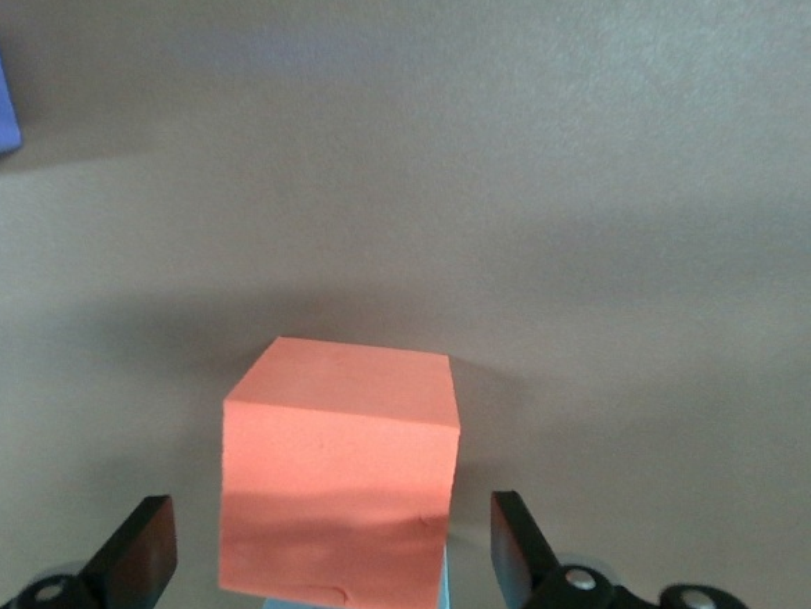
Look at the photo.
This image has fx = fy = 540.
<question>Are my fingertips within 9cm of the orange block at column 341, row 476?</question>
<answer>Yes.</answer>
